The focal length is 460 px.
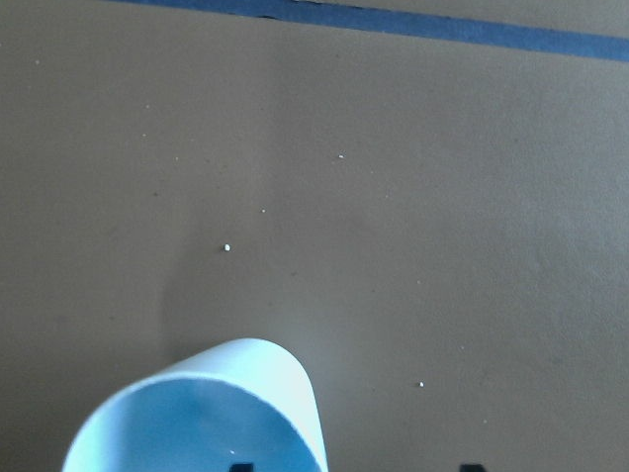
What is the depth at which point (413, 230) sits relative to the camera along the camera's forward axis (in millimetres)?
206

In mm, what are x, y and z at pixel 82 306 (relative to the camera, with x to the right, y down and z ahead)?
(-109, 33, 215)

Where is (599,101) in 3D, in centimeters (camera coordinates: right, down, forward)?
(12.7, -6.0, 20.1)

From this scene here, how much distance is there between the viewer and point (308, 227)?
0.209 meters

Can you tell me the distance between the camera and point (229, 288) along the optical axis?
21.1 centimetres

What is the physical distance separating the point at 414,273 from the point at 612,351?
0.094m

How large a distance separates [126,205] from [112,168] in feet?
0.061

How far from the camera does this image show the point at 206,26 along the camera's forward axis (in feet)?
0.690

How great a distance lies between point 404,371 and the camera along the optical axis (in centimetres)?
20.7

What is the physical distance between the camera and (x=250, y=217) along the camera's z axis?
210 millimetres

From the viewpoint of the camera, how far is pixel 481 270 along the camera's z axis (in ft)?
0.672

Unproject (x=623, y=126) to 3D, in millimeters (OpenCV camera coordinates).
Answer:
(137, -49, 201)

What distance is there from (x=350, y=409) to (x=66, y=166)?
0.174 meters

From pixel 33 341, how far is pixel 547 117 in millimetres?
259

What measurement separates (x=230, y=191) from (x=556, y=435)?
184 mm

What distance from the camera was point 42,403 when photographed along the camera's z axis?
0.708ft

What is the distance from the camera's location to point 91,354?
0.215m

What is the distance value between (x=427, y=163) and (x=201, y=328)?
128 mm
